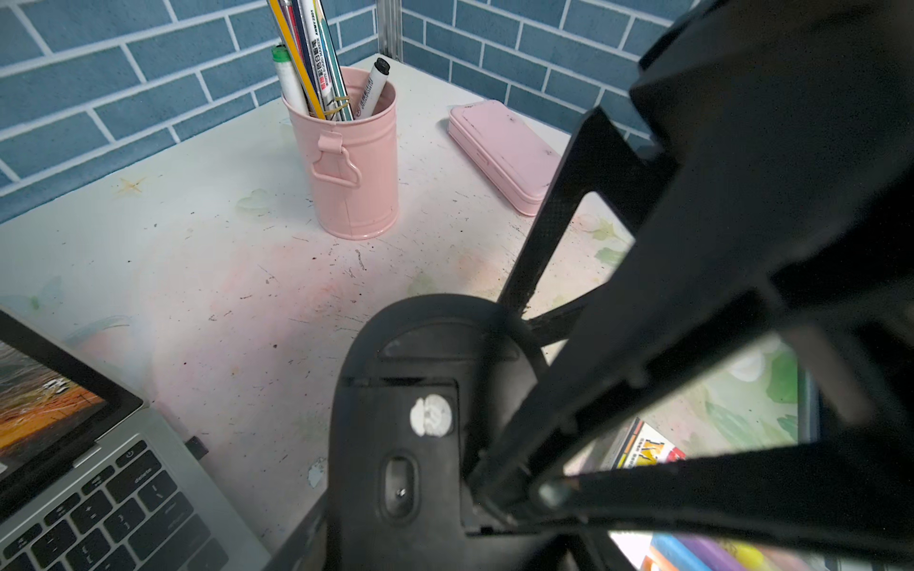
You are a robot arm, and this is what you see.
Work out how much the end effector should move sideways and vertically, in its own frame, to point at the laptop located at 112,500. 20.7 centimetres left and 10.1 centimetres down
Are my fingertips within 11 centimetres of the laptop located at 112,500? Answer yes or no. No
